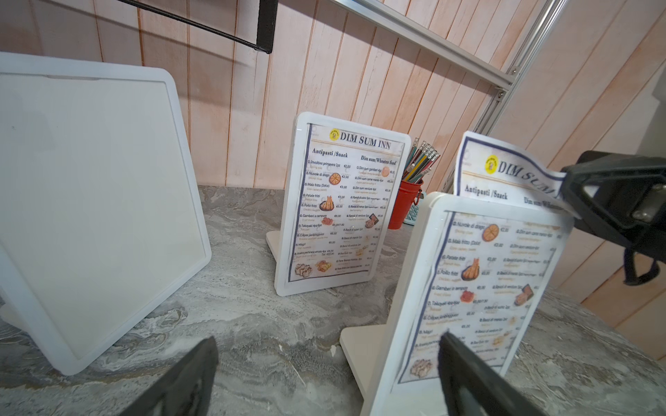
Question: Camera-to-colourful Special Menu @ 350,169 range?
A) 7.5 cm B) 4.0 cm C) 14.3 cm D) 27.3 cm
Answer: D)

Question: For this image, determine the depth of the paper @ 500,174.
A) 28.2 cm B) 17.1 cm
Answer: B)

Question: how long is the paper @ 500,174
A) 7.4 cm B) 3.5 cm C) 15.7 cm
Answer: A)

